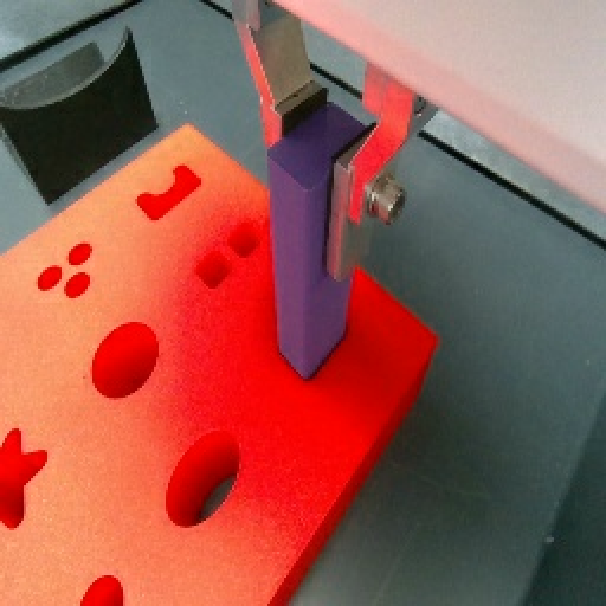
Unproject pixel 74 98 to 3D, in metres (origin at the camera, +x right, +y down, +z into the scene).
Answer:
(-0.190, -0.134, 0.315)

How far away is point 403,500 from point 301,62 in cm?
17.2

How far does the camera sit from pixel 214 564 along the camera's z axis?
14.7cm

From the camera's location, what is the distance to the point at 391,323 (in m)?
0.198

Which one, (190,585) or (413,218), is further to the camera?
(413,218)

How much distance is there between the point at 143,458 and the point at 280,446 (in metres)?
0.063

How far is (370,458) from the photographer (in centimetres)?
18.2

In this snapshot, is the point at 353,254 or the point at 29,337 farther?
the point at 29,337

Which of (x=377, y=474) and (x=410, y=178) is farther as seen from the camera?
(x=410, y=178)

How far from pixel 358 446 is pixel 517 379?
131mm

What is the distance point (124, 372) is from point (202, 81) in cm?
30.1

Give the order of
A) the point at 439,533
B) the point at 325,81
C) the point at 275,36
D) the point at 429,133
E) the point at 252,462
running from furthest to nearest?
the point at 325,81 > the point at 429,133 > the point at 439,533 > the point at 252,462 > the point at 275,36

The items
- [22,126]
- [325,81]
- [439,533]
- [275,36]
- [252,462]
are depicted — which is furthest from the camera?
[325,81]

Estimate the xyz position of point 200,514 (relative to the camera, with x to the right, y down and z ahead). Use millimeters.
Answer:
(-52, 86, 201)

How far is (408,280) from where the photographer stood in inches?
10.81

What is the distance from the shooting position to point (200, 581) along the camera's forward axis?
144mm

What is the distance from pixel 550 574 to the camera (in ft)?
0.579

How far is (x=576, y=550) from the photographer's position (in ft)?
0.566

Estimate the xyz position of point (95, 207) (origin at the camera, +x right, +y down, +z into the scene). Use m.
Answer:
(-0.136, -0.050, 0.249)

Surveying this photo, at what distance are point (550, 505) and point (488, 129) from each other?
0.201 meters

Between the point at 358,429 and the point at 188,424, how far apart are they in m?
0.080

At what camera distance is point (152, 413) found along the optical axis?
0.179 metres

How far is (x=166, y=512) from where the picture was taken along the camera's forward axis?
15.7 centimetres
